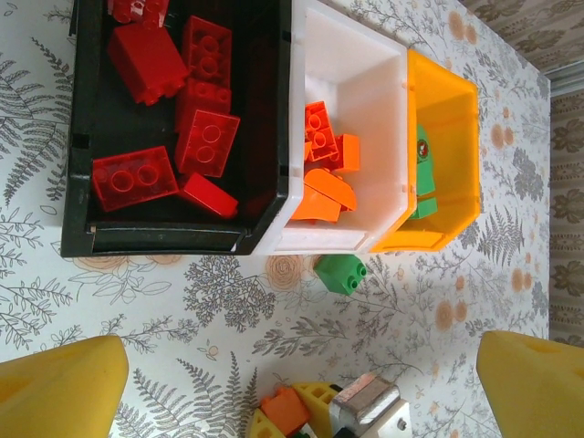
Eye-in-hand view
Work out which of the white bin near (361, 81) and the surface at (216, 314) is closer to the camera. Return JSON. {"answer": "surface at (216, 314)"}
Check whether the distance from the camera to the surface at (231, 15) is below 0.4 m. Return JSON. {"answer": true}
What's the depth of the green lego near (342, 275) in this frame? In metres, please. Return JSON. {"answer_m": 0.323}
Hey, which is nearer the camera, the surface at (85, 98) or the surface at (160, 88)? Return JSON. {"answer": "surface at (85, 98)"}
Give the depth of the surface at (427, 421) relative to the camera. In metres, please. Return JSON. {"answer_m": 0.432}
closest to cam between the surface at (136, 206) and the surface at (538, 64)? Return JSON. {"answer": "surface at (136, 206)"}
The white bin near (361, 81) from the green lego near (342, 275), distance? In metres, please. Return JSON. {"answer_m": 0.181}
